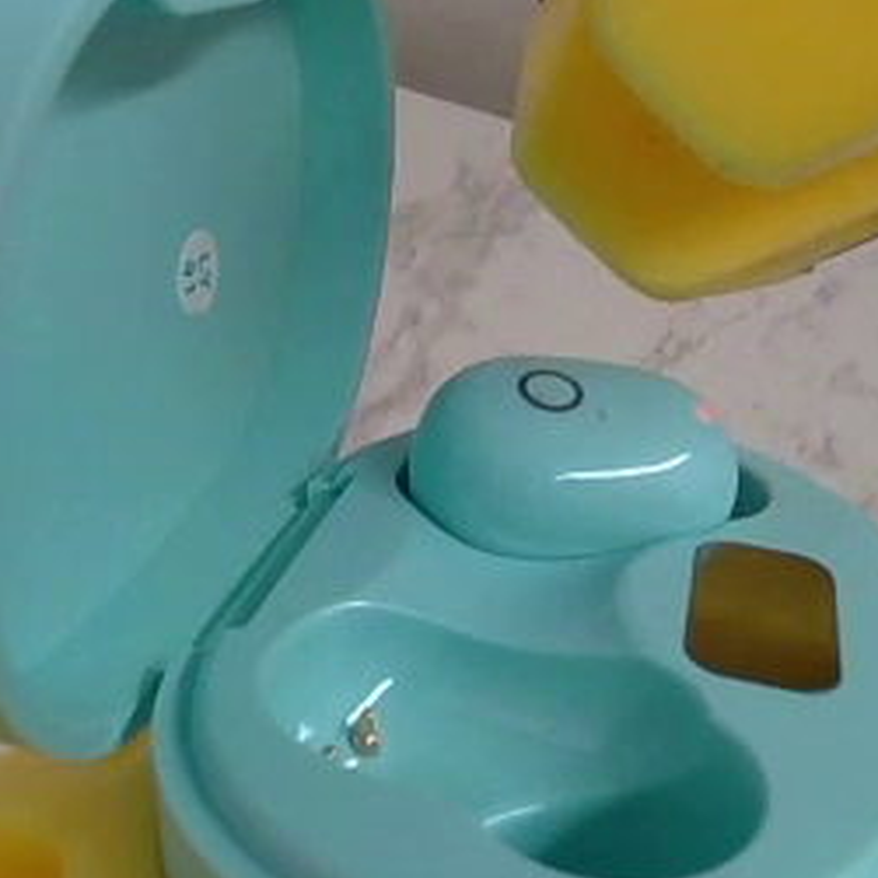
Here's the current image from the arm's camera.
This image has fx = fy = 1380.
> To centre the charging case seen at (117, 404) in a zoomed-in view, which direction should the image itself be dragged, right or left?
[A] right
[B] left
[A]
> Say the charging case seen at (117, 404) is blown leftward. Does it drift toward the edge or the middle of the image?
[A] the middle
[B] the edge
[B]
